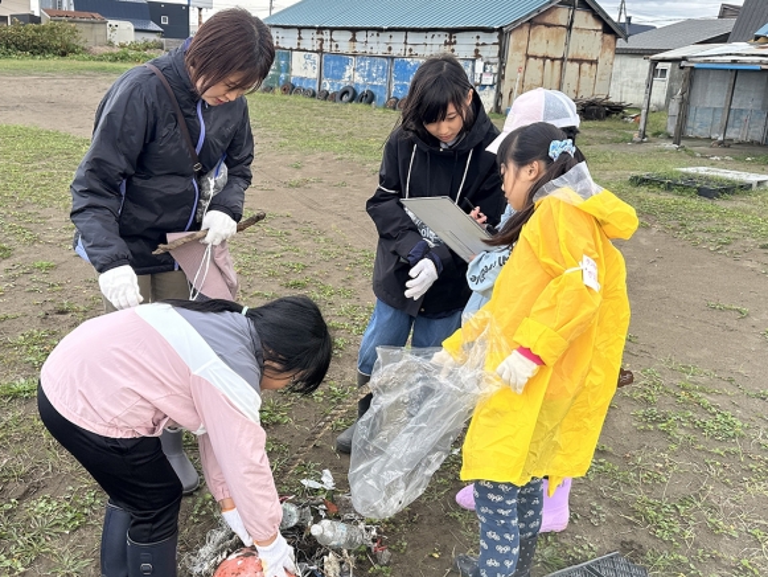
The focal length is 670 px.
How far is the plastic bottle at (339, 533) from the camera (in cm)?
237.5
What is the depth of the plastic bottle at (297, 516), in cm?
243.3
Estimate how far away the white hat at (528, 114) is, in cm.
244.1
